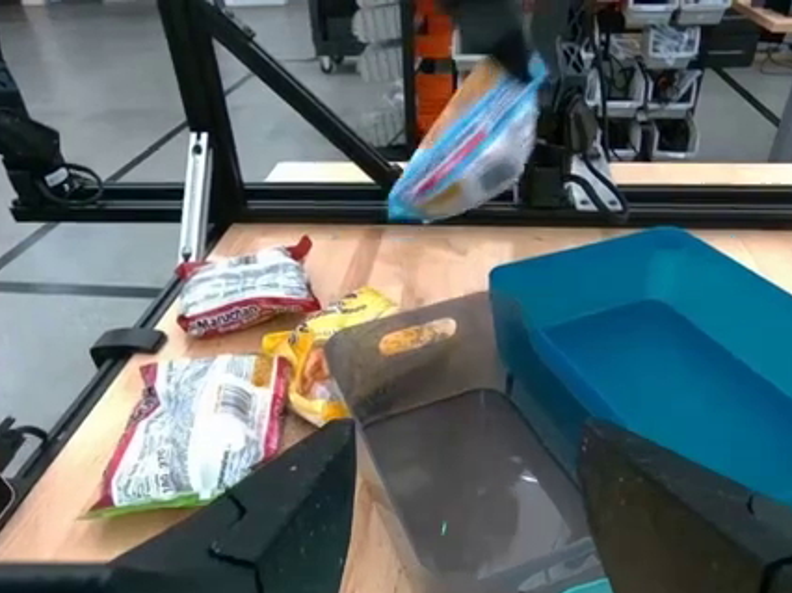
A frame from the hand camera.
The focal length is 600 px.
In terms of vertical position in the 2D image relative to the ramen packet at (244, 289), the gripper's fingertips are further down.
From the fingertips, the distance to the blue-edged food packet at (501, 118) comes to 32.3 cm.
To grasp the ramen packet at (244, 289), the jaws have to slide left.
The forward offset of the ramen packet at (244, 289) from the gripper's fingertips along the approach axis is 39.8 cm.
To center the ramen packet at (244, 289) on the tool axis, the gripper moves 14.9 cm to the left and 8.6 cm down.
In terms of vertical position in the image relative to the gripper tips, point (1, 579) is further down.
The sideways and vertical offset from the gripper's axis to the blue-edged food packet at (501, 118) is 5.0 cm to the right and 5.2 cm up.
